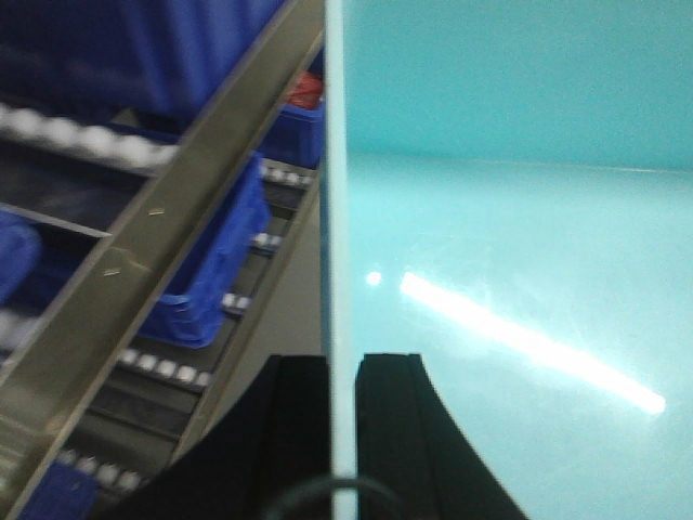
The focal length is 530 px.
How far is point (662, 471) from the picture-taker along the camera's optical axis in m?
0.19

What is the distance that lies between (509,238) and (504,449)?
0.08 metres

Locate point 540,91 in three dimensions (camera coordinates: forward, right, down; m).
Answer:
(0.217, 0.084, -0.058)

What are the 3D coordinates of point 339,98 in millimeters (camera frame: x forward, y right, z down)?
(129, 2, -33)

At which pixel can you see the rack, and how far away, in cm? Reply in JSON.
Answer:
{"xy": [142, 239], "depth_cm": 38.6}

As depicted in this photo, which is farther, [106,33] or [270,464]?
[106,33]

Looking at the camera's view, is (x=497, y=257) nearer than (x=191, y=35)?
Yes

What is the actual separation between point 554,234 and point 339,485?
0.17 meters

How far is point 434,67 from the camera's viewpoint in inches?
8.44

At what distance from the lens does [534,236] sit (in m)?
0.22

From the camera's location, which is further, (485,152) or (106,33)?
(106,33)

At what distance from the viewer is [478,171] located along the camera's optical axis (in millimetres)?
235

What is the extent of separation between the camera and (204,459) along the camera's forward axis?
78mm

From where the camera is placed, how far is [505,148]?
0.23 meters

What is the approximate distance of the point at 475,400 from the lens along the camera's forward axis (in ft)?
0.66

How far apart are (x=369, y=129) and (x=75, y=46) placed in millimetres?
313

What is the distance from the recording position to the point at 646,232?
0.23 meters

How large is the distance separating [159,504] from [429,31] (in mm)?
190
